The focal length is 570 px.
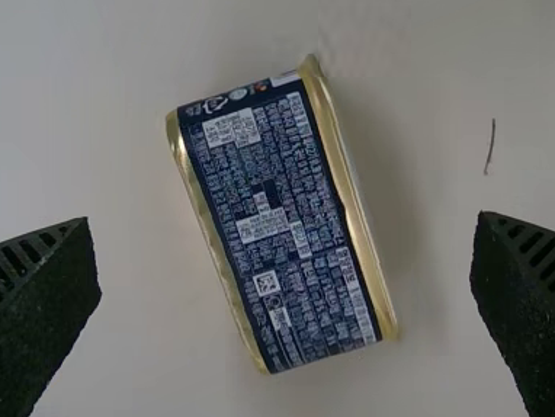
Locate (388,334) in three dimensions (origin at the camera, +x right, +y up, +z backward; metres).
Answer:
(0.037, -0.042, -0.188)

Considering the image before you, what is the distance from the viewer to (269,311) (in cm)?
18.3

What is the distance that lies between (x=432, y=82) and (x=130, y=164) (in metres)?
0.12

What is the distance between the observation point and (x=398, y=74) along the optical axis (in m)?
0.23

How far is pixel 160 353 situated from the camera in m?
0.24

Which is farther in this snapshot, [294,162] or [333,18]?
[333,18]

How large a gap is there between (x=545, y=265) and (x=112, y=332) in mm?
182

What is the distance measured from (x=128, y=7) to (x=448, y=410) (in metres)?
0.21

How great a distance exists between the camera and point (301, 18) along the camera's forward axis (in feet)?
0.73

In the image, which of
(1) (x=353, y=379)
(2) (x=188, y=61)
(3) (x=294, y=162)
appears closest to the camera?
(3) (x=294, y=162)

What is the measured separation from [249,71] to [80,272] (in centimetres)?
12.7

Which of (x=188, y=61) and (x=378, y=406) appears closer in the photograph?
(x=188, y=61)

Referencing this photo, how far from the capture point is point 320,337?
18.5 centimetres

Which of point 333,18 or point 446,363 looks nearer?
point 333,18

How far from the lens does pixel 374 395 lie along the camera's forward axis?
0.806 feet

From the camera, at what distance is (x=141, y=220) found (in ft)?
0.75

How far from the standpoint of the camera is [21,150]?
0.22 metres

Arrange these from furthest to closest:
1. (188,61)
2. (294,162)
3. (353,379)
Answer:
(353,379) > (188,61) > (294,162)

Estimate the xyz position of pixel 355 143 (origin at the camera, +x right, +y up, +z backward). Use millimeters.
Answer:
(32, 26, -232)

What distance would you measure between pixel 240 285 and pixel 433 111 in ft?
0.37

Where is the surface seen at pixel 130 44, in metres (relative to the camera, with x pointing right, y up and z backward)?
(-0.055, 0.061, -0.221)

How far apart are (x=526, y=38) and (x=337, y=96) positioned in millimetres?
83

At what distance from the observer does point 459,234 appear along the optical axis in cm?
24.0
